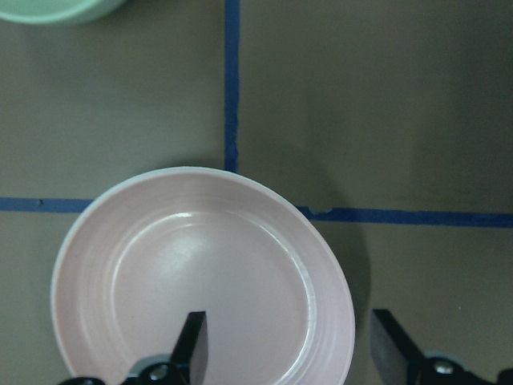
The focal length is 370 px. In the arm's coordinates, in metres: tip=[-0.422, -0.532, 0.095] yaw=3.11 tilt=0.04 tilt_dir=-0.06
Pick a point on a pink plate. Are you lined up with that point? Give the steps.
Pink plate: pixel (179, 241)
Going straight down, the gripper lands at: (283, 260)
Error right in the image ≈ -0.074 m
Error up in the image ≈ 0.015 m
Image right, in the arm's axes = (cos(yaw), sin(yaw)) = (cos(3.11), sin(3.11)) = (-1.000, 0.032)
Image up, in the arm's axes = (-sin(yaw), cos(yaw)) = (-0.032, -1.000)
Move = error right × image right + error up × image up = -0.074 × (-1.000, 0.032) + 0.015 × (-0.032, -1.000) = (0.074, -0.017) m
Goal = tip + move = (-0.422, -0.532) + (0.074, -0.017) = (-0.348, -0.549) m
Distance to move = √(0.074² + (-0.017)²) = 0.076 m
Lined up (within 0.02 m)? 0.076 ≥ 0.02, so no
